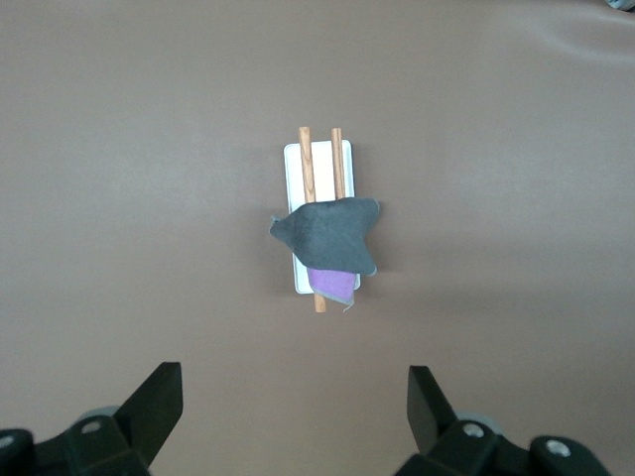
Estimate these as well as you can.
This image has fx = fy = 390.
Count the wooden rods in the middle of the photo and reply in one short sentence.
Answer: There are two wooden rods.
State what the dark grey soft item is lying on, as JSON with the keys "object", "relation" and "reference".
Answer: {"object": "dark grey soft item", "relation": "on", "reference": "white rectangular base with wooden rods"}
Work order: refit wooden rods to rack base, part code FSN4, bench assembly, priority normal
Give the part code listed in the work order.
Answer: FSN4
How far is the white-based rack seen at column 319, row 158 from me, looking through this camera? Round it.
Answer: Approx. 61 centimeters
Please report the distance between the lens and the spot at pixel column 348, row 292. Round it.
Answer: Approx. 52 centimeters
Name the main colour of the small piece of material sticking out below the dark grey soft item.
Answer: It is purple.
From the viewpoint of this shot, is the spot at pixel column 401, row 215 under 30 centimeters away? Return a boolean.
Answer: False
